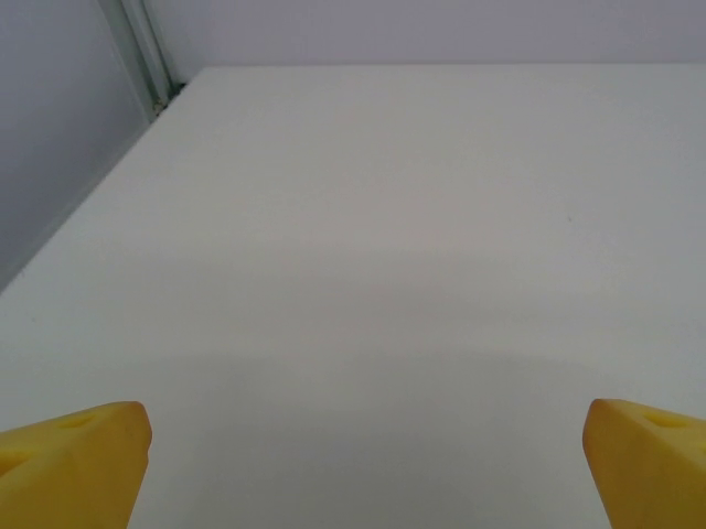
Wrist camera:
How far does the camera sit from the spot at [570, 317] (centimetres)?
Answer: It's roughly 20.5cm from the lens.
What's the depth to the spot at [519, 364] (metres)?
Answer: About 0.189m.
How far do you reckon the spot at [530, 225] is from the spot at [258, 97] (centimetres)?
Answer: roughly 26.3cm
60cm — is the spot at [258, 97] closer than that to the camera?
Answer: Yes.
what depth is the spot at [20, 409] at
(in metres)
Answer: The depth is 0.183m.
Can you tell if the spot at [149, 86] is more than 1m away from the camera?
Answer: No.
